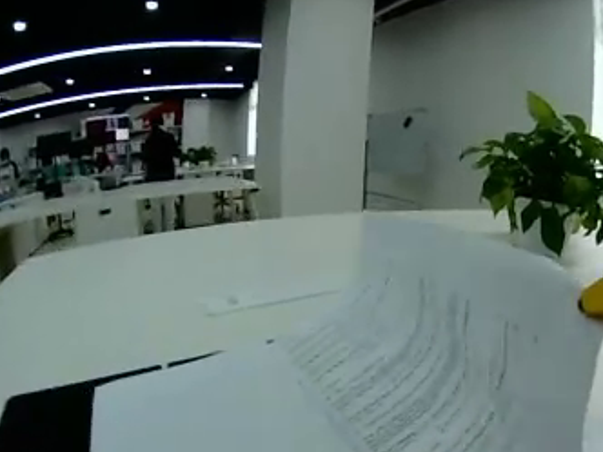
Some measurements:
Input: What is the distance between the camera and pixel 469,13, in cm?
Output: 277.4
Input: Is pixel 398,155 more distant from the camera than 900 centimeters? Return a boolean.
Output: false
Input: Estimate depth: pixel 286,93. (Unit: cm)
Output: 273.0
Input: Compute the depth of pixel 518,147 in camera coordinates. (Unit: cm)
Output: 75.7
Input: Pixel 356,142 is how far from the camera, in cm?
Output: 305.7
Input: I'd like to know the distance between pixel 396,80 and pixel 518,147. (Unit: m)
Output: 3.188
